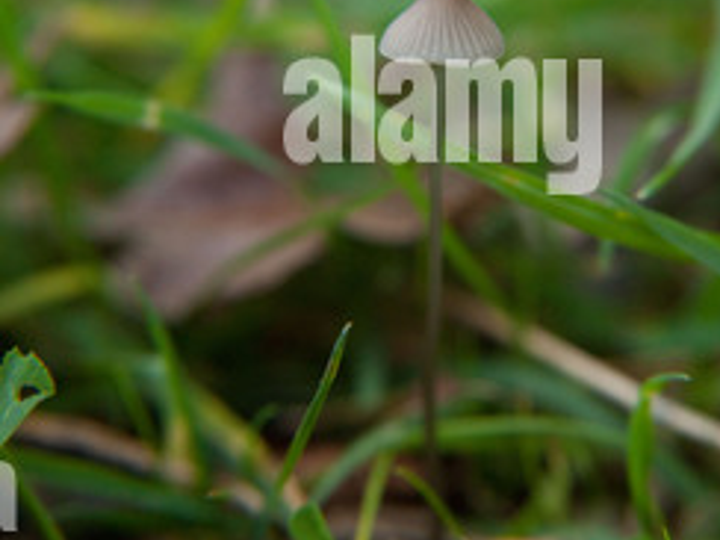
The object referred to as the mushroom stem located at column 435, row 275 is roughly 43 mm long.
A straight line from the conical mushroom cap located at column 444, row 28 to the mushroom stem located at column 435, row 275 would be 30 mm long.
